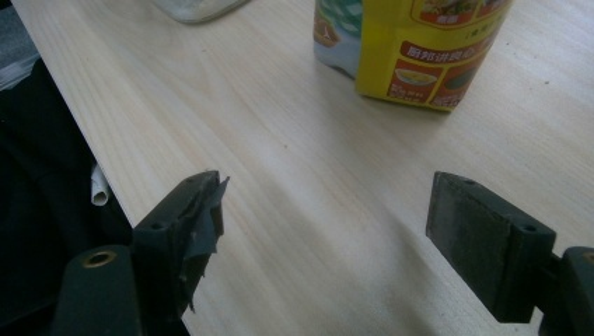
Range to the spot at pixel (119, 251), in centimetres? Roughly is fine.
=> It's about 6 centimetres away.
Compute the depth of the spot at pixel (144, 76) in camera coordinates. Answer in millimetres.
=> 169 millimetres.
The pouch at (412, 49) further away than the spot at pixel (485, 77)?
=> no
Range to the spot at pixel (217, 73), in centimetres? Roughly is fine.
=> The spot at pixel (217, 73) sits about 17 centimetres away.
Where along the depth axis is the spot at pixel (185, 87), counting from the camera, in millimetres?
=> 162 millimetres.
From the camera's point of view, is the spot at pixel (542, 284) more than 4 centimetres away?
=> yes
